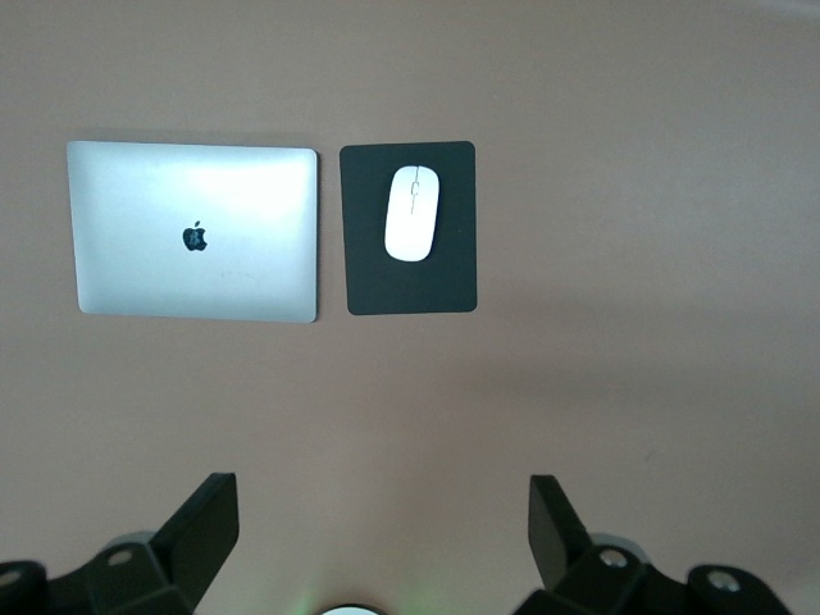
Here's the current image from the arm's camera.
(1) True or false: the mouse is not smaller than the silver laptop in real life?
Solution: False
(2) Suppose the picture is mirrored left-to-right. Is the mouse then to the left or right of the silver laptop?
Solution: Left
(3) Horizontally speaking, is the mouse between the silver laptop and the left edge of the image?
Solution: No
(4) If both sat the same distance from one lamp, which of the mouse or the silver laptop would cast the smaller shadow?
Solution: The mouse
